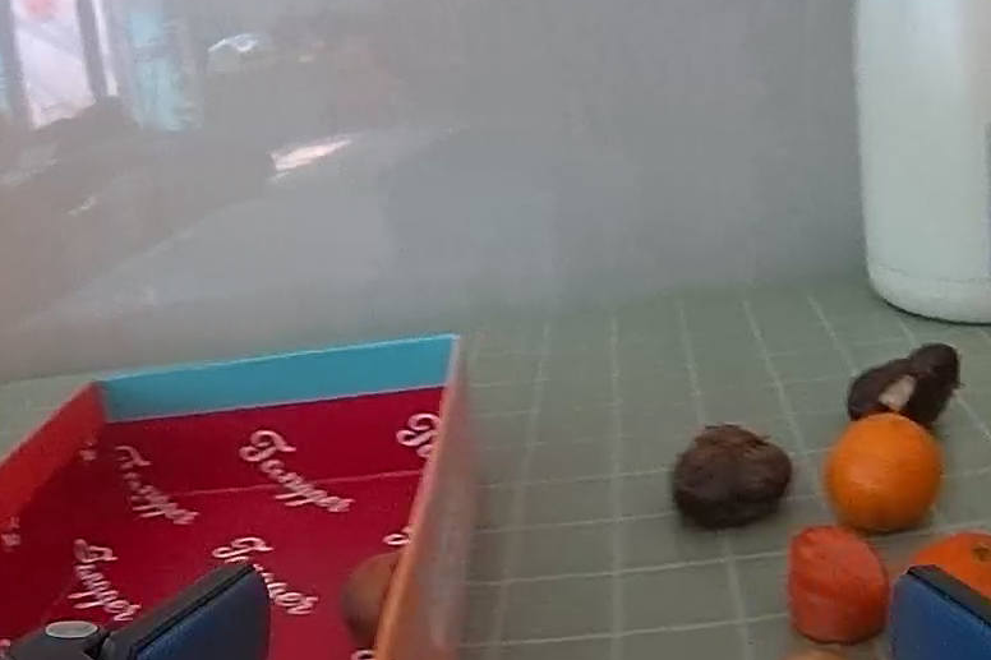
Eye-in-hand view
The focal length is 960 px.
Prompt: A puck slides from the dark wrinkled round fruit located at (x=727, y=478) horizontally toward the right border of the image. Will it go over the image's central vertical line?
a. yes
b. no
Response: b

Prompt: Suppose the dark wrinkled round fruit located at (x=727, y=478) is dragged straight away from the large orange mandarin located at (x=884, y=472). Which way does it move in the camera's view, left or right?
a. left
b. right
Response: a

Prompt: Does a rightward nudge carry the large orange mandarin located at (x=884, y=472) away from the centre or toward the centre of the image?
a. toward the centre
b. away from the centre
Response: b

